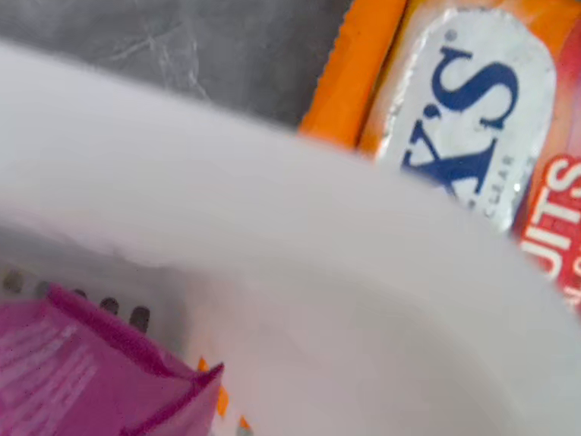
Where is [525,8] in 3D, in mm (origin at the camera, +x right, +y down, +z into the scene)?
(55, -48, 144)

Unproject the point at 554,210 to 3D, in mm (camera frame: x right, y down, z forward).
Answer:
(61, -2, 144)

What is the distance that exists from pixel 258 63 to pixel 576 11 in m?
0.079

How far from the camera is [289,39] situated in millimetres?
150

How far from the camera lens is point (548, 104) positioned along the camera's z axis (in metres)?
0.143

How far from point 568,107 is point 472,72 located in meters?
0.024

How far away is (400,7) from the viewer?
137 millimetres

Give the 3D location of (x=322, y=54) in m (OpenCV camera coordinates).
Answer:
(0.007, -0.044, 0.153)

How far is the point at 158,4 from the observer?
13.8 cm

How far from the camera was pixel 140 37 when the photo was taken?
0.138 m

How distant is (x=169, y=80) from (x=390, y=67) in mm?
58

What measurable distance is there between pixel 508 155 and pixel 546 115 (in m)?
0.013

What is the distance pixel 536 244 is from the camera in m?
0.144

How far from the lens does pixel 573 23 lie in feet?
0.485

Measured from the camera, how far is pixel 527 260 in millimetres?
142

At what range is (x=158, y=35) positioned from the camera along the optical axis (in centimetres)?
13.9
